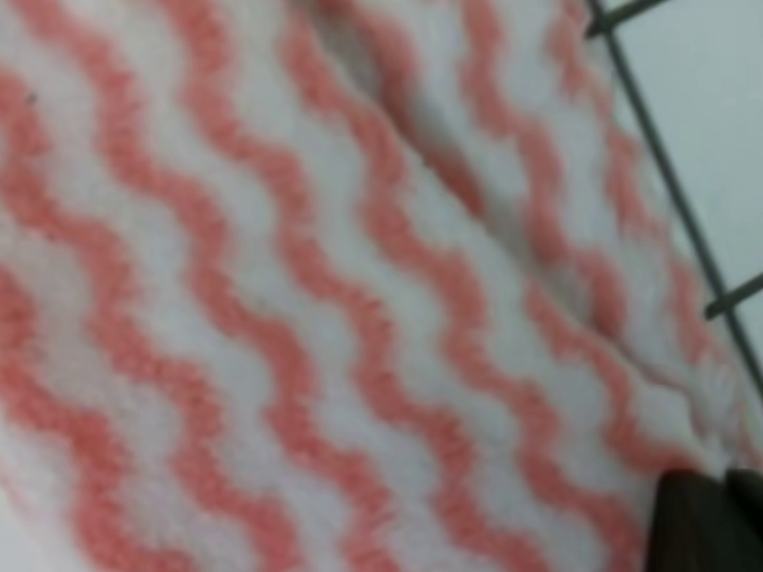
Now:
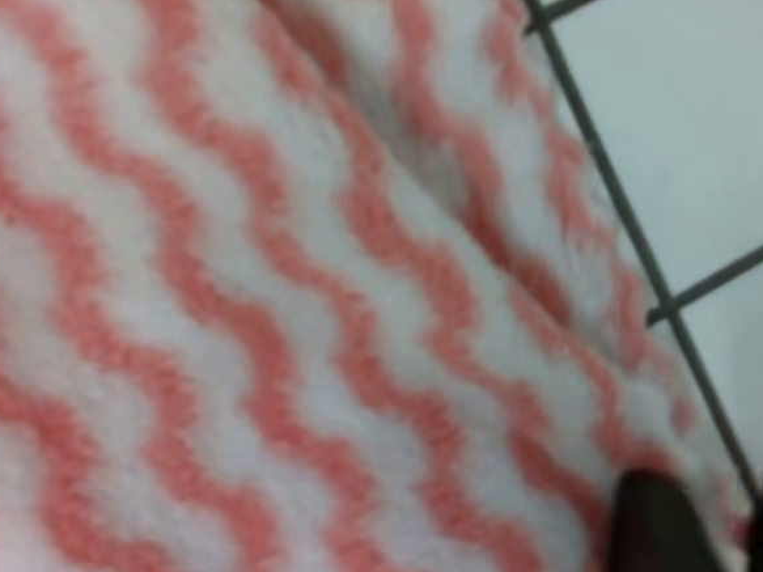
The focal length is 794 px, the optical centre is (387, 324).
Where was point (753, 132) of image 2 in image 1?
[762, 150]
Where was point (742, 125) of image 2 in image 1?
[752, 143]
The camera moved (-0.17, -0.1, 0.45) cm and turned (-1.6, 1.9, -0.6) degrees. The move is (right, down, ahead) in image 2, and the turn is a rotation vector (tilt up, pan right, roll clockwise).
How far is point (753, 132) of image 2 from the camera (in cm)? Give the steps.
Same point in image 1: (762, 150)
Lens distortion: small
Corrected for the turn = (762, 150) rotated by (1.6, -1.9, 0.6) degrees = (734, 133)
Parallax in x = 734 - 753 = -19 px
Pixels from centre = 734 - 387 = 347 px
Depth = (focal length * move right - pixels from centre * move ahead) / parallax = (794 * (-0.17) - 347 * 0.45) / (-19) = (-134.98 - 156.15) / (-19) = -291.13 / (-19) = 15.3 cm
